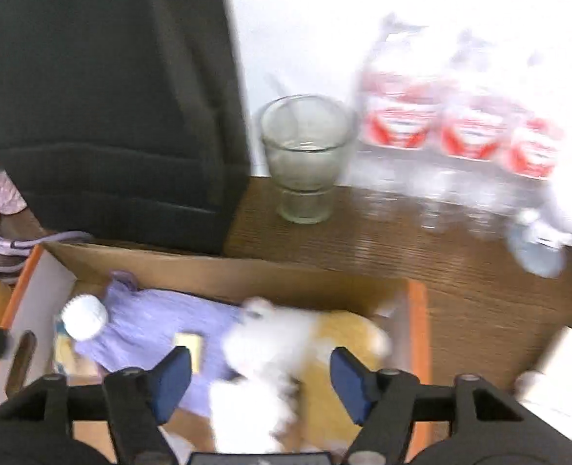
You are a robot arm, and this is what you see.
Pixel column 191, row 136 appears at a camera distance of 241 mm.
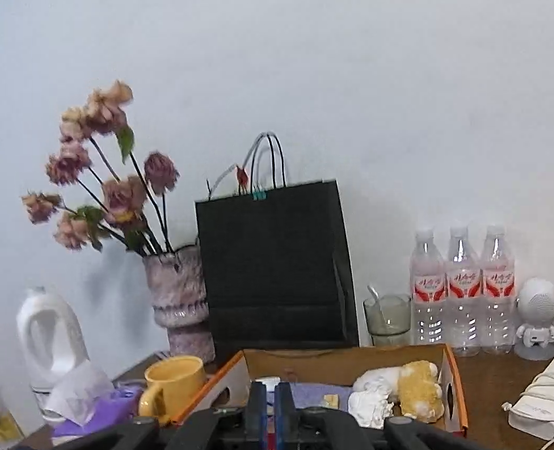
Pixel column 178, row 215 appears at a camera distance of 848 mm.
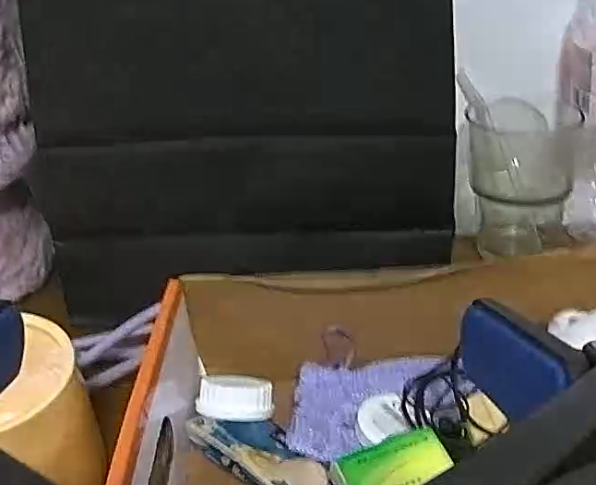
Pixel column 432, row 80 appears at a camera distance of 370 mm.
